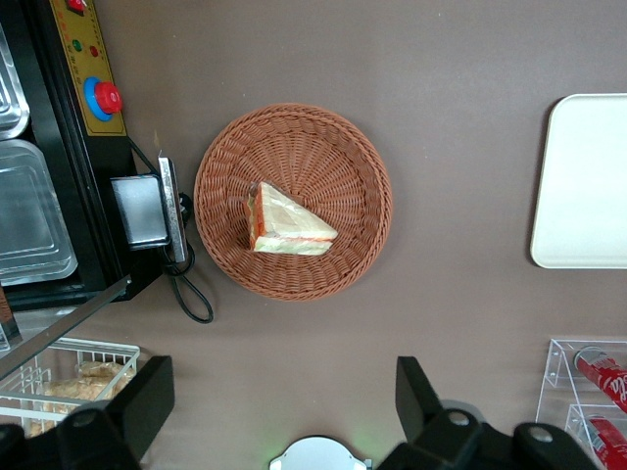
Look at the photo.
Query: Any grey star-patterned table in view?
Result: No
Query: how far between the basket near (353, 147) and point (469, 48)
In inches, please. No need to be exact. Say it as you would aloud.
Result: Nine inches
